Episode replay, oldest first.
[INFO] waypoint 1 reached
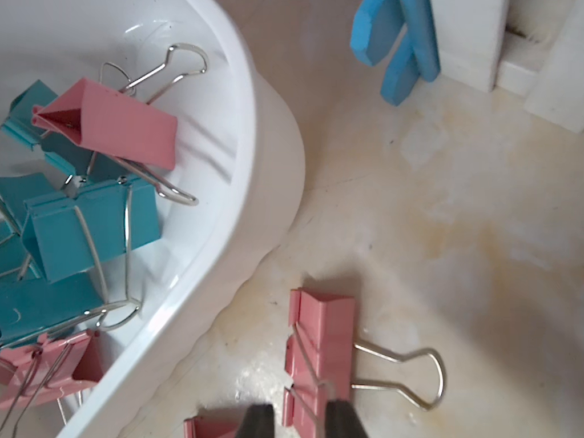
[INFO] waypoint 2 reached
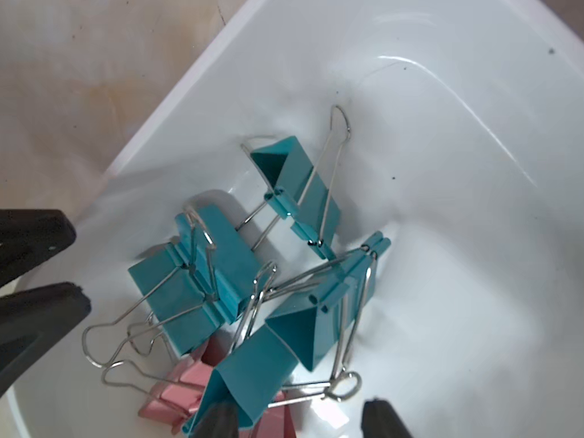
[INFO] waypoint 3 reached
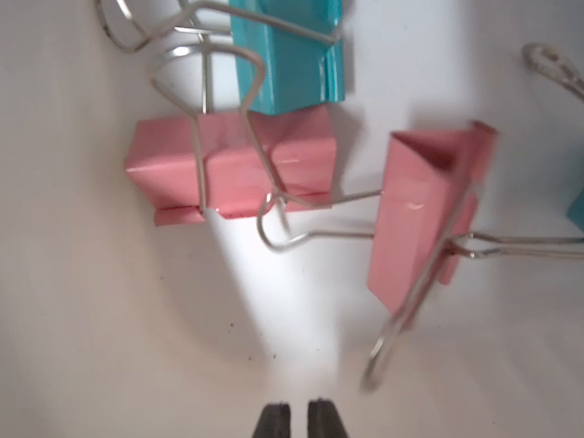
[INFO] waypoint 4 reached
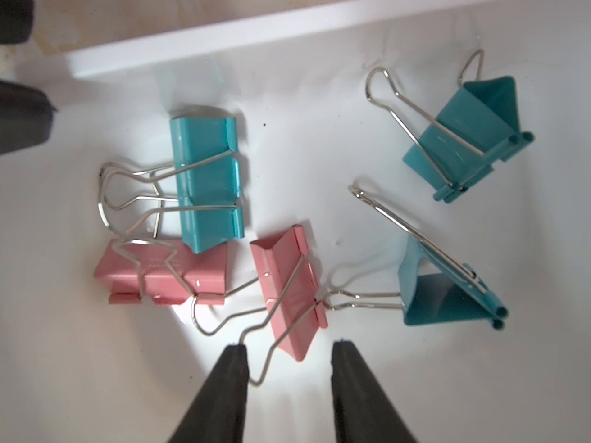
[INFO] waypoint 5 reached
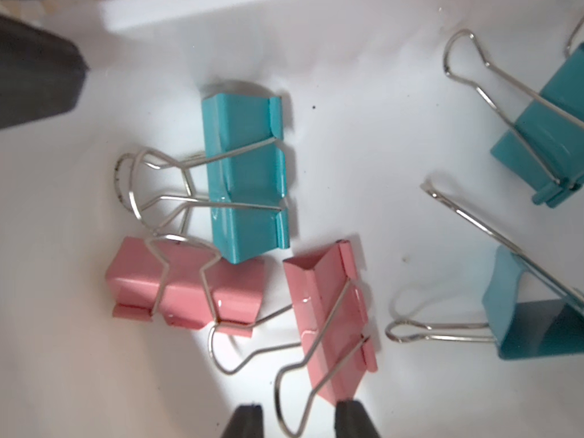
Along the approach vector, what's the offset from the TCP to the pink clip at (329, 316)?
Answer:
5.0 cm.
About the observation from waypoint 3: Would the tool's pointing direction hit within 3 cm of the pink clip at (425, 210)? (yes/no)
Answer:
No.
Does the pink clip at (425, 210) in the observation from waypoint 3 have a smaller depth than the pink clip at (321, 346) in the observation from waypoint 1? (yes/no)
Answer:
Yes.
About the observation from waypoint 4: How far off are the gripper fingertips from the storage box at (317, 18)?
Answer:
9.5 cm.
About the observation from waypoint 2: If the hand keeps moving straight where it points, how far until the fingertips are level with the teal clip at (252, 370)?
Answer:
5.0 cm.
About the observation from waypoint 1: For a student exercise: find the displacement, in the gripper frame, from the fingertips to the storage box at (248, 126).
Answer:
Left: 1.3 cm; up: 6.2 cm; forward: 3.8 cm.
